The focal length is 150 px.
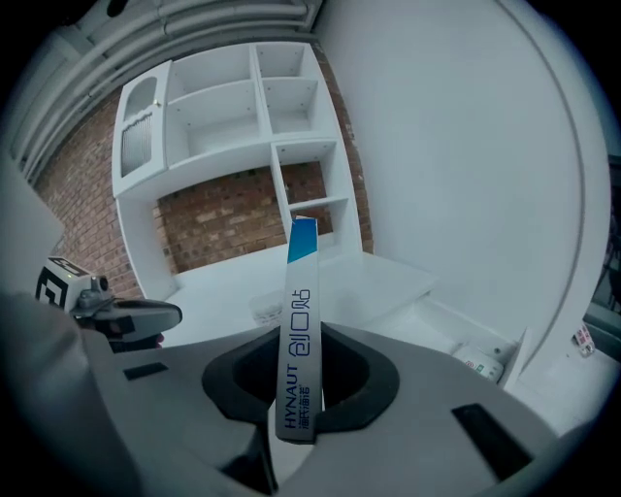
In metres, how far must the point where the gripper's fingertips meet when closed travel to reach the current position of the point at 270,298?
0.16

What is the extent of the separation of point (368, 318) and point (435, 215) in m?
0.54

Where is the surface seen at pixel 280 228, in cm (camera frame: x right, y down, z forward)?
(-16.6, -11.8, 81.1)

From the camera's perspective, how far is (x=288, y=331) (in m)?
0.09

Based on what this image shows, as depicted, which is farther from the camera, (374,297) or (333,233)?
(333,233)

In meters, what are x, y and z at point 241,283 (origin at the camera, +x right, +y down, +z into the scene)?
(-0.283, 0.141, 0.560)

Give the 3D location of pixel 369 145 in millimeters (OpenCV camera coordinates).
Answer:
(343, -611, 720)

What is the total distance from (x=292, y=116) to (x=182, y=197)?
0.74m

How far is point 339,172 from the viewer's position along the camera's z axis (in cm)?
58.4

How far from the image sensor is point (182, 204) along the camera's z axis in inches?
24.76

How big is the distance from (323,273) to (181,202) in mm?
823

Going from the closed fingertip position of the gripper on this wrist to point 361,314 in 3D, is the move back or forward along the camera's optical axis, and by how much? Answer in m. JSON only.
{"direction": "forward", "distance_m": 0.165}

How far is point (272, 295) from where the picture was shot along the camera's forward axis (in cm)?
26.4

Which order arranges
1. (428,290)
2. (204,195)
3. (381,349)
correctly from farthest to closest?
1. (204,195)
2. (428,290)
3. (381,349)

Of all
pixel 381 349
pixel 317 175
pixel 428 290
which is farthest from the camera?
pixel 317 175

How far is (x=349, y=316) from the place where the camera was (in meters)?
0.28

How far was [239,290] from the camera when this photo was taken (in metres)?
0.50

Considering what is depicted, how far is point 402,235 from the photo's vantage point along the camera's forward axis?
711 mm

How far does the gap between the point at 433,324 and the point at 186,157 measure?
1.13m

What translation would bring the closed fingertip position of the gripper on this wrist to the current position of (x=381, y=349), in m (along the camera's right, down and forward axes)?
(0.044, -0.001, -0.043)

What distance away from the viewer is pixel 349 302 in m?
0.32

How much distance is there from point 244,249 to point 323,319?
648mm

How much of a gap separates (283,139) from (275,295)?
1.746 ft

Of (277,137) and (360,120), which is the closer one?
(277,137)

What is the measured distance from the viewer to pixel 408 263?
2.325 ft

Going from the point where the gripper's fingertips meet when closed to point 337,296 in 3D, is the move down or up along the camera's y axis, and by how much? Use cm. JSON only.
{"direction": "down", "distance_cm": 6.4}

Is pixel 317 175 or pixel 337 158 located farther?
pixel 317 175
